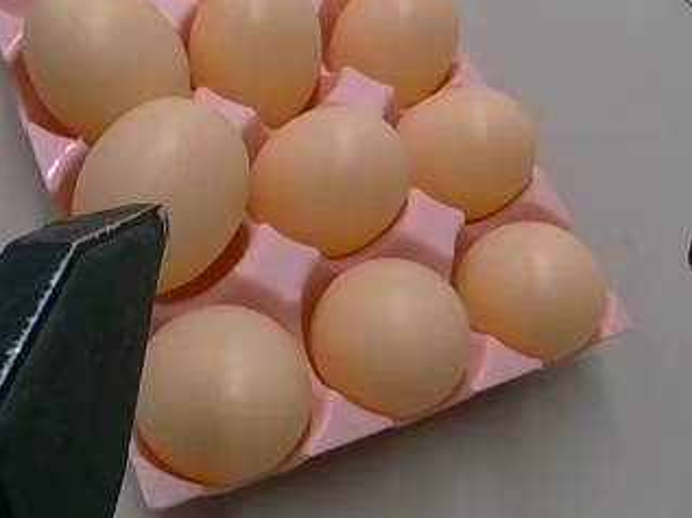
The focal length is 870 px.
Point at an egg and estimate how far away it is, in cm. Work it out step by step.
Pixel: (171, 154)
Endpoints: (109, 128), (231, 241)
Apparent size = √((231 - 109)² + (241 - 128)²) = 166 px
Real size ≈ 4.0 cm
Distance = focal length × real size / apparent size = 870 × 4.0 / 166 = 21.0 cm
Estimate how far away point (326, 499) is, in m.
0.21
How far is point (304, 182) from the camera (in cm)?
22.1
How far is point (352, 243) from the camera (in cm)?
22.4
